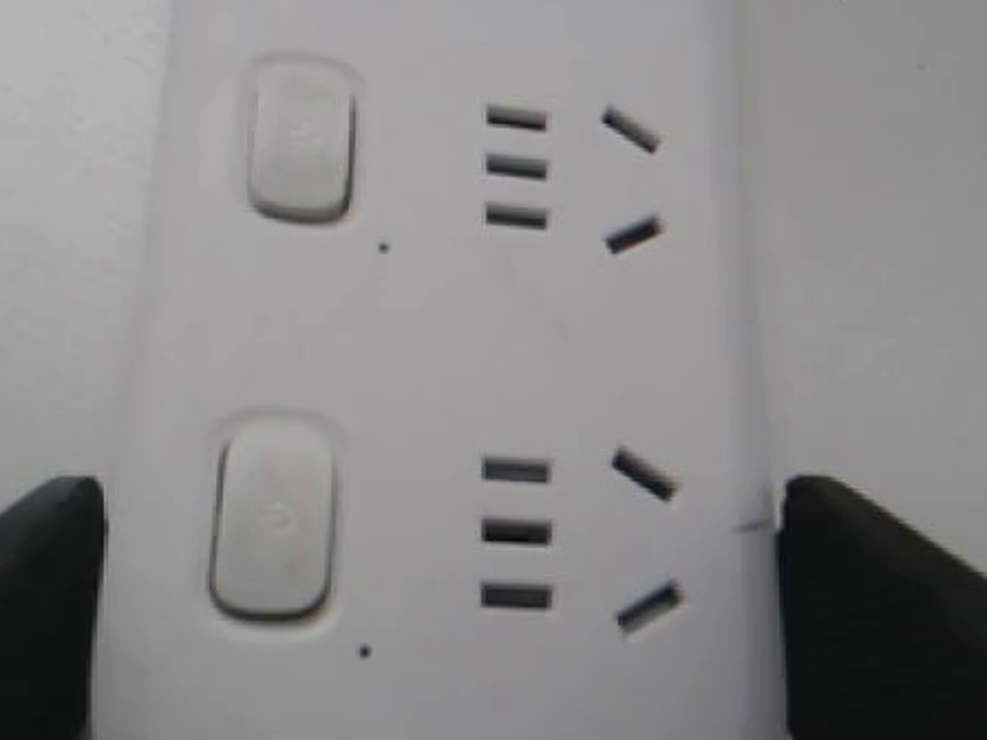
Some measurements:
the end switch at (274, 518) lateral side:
Left.
